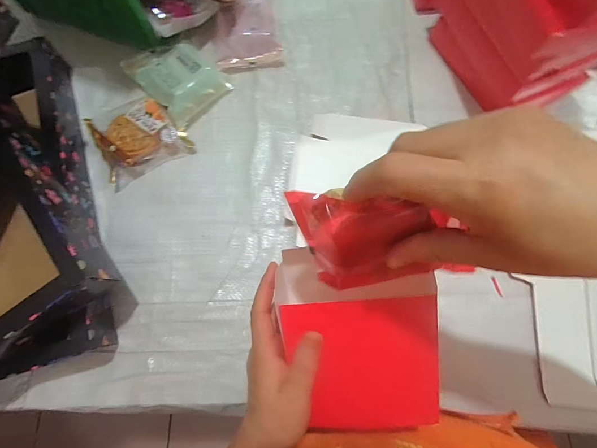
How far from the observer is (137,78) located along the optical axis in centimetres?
44.8

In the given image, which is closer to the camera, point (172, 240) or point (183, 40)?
point (172, 240)

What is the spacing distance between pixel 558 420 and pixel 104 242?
0.609 metres

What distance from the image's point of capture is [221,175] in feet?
1.491

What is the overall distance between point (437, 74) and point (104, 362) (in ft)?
2.018

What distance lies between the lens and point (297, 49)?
1.616 feet

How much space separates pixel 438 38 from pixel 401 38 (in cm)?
5.4

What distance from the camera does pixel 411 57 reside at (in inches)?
19.70

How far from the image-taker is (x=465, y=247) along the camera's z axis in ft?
0.584

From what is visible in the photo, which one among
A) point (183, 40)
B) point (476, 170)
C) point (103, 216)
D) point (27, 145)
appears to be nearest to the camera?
point (476, 170)

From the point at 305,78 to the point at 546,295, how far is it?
443 mm

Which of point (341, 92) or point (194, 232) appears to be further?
point (341, 92)

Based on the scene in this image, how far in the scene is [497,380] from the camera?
0.404 meters

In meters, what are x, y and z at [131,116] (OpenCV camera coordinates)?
(-0.231, -0.149, 0.433)

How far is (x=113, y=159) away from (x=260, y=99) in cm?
22.5

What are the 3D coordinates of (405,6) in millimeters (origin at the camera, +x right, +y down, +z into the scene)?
(168, -345, 512)

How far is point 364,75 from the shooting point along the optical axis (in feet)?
1.606

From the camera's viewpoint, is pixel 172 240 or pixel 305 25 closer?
pixel 172 240

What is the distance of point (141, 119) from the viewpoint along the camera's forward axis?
0.430 metres

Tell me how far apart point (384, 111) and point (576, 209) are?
0.371m

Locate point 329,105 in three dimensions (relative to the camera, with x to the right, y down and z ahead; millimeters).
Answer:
(45, -176, 474)

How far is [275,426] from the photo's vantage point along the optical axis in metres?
0.250

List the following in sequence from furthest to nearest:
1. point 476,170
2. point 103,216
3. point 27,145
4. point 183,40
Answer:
point 183,40
point 103,216
point 27,145
point 476,170
